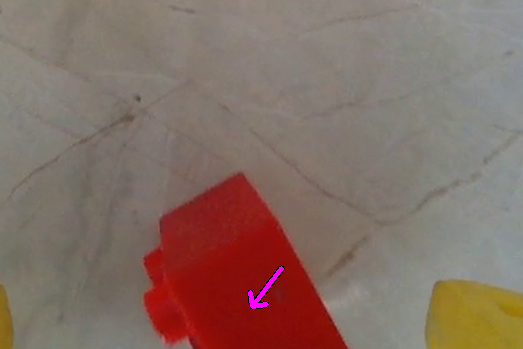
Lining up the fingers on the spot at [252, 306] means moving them 0.5 centimetres to the right and 0.7 centimetres up.
